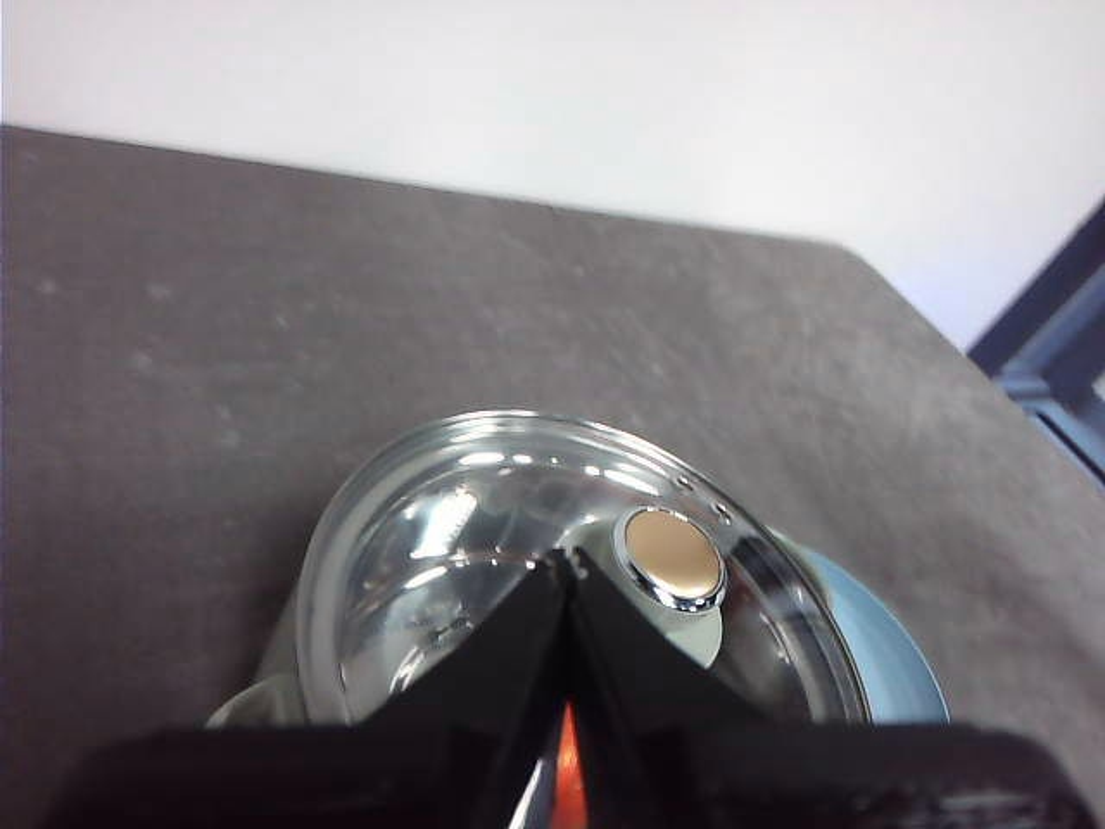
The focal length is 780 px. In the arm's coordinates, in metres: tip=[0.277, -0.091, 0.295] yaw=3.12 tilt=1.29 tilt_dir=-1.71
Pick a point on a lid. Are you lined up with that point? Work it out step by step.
Lid: pixel (439, 525)
Where the gripper would land, going straight down: below the picture
Gap right in the picture ≈ 0.002 m
Gap up in the picture ≈ 0.164 m
Picture right, in the arm's axes = (cos(yaw), sin(yaw)) = (cos(3.12), sin(3.12)) = (-1.000, 0.022)
Picture up, in the arm's axes = (-sin(yaw), cos(yaw)) = (-0.022, -1.000)
Move = gap right * picture right + gap up * picture up = 0.002 * (-1.000, 0.022) + 0.164 * (-0.022, -1.000) = (-0.006, -0.164) m
Target = tip + move = (0.277, -0.091) + (-0.006, -0.164) = (0.271, -0.255) m
Length of the move = sqrt((-0.006)^2 + (-0.164)^2) = 0.164 m
Lined up (within 0.02 m)? 0.164 >= 0.02, so no
